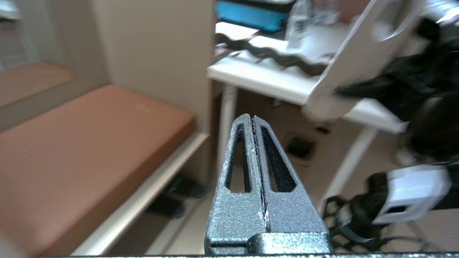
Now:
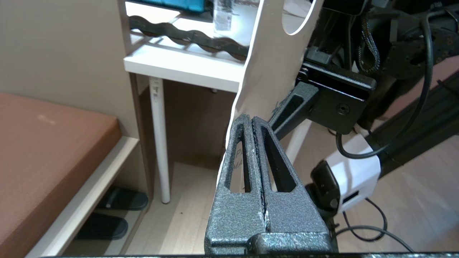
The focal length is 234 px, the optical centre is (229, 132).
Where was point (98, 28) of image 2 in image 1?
[193, 42]
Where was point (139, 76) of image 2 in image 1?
[217, 83]
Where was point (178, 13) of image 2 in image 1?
[256, 31]
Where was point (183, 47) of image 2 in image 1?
[257, 61]
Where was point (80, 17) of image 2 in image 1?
[182, 33]
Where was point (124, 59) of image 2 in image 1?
[208, 68]
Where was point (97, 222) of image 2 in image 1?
[162, 201]
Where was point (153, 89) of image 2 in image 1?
[226, 94]
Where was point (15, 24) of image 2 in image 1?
[137, 37]
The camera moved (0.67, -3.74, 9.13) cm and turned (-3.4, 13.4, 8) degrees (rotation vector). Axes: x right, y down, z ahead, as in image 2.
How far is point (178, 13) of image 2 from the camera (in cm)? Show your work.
In image 1: (256, 31)
Lens distortion: small
With the camera's turn undone = (256, 31) rotated by (3.4, -13.4, -8) degrees = (185, 14)
Disparity in x = 185 - 178 = 7 px, too small to triangulate
Depth by eye ≈ 89.3 cm
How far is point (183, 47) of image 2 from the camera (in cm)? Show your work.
In image 1: (257, 61)
Lens distortion: small
With the camera's turn undone = (257, 61) rotated by (3.4, -13.4, -8) degrees = (191, 46)
Disparity in x = 191 - 183 = 8 px, too small to triangulate
Depth by eye ≈ 71.5 cm
